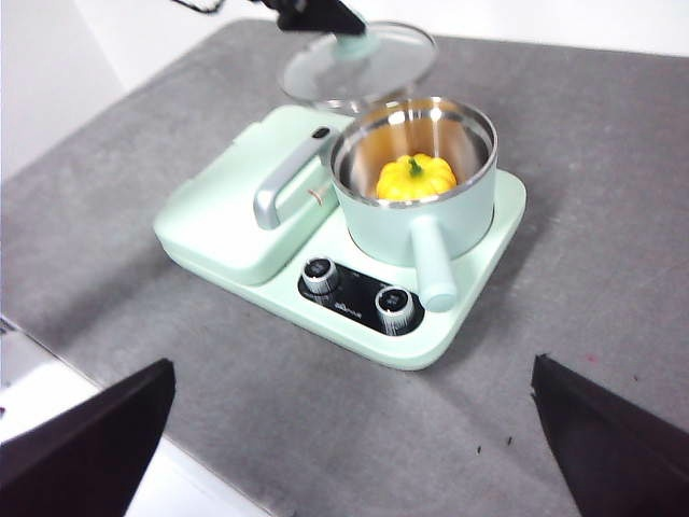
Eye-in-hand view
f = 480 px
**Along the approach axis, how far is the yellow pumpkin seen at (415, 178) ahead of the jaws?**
approximately 367 mm

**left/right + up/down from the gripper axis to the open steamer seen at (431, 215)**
67 mm to the right and 47 mm down

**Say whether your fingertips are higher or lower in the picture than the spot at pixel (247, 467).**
higher

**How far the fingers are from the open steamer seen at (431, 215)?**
approximately 312 mm

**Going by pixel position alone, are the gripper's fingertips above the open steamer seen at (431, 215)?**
no

